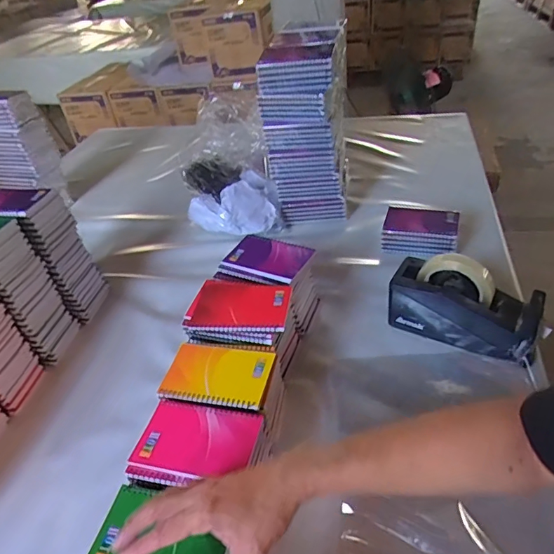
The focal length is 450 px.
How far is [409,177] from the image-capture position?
3.557ft

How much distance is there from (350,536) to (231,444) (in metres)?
0.17

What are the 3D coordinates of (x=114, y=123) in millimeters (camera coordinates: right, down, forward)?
(-790, -745, 2178)

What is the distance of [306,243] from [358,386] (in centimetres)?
40.5

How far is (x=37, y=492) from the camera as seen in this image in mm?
559

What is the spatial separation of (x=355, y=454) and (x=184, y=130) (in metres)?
1.20

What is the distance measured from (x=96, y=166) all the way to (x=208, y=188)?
65.9 cm

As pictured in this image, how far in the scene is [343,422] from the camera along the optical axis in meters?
0.57

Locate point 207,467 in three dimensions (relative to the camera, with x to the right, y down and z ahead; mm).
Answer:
(-72, 197, 464)

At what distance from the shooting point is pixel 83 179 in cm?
138.6

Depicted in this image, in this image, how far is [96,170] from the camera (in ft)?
4.55

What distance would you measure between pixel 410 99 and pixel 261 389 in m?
1.75

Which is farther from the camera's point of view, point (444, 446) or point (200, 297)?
point (200, 297)

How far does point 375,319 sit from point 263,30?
1.61 meters

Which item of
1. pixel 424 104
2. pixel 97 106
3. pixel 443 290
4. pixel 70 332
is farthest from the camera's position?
pixel 97 106

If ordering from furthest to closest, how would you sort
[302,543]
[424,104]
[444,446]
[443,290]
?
[424,104] → [443,290] → [302,543] → [444,446]

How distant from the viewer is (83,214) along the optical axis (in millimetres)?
1057

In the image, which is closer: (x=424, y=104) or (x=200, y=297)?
(x=200, y=297)

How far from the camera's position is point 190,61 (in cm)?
221.3

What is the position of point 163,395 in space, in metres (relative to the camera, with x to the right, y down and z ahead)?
(-0.137, 0.143, 0.539)

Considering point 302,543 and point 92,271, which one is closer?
point 302,543

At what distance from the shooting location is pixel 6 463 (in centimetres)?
60.0

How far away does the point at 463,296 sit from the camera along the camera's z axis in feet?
2.02
